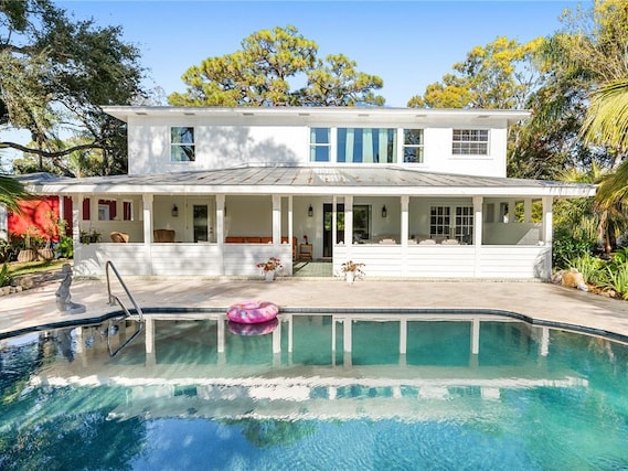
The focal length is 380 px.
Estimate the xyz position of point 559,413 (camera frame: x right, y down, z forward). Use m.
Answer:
(3.19, 2.31, 4.86)

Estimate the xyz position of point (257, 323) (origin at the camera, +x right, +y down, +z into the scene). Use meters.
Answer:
(-1.18, 1.85, 7.97)

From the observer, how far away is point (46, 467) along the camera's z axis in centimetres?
388

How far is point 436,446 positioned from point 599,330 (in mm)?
4961

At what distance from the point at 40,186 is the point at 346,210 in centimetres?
884

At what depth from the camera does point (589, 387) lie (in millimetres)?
5504

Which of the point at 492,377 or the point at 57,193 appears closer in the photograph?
the point at 492,377

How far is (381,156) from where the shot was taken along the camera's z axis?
48.2 feet

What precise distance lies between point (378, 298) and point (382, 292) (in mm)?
731

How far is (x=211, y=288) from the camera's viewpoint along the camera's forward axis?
10.8 meters

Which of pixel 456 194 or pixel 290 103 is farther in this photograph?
pixel 290 103

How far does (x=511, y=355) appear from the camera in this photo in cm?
659

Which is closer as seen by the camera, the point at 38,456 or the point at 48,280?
the point at 38,456

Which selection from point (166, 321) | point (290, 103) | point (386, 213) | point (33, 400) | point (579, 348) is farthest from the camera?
point (290, 103)

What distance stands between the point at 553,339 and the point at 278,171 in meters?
9.94

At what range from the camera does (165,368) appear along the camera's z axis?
611 cm

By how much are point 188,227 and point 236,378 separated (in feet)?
35.0

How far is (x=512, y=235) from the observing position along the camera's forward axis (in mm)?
14192

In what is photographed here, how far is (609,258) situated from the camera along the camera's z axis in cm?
1286

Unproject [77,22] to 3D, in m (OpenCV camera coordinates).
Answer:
(-12.16, -10.98, 19.72)

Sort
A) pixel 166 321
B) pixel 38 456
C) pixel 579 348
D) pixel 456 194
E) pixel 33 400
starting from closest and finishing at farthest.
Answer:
pixel 38 456 → pixel 33 400 → pixel 579 348 → pixel 166 321 → pixel 456 194

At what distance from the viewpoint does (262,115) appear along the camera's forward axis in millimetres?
14681

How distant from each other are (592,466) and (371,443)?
225cm
